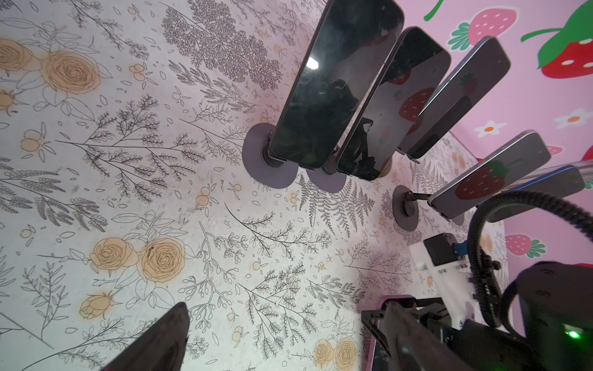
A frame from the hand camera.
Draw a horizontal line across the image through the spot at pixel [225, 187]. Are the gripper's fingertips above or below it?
Below
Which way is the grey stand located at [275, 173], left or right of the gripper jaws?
Left
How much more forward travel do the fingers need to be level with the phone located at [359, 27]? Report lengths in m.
Around 0.143 m
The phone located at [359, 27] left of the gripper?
No
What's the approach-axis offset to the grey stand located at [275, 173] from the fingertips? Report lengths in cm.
Around 20.0 cm
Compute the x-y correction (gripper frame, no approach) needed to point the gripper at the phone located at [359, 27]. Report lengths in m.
0.060 m right, 0.125 m up
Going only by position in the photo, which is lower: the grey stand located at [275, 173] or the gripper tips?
The gripper tips
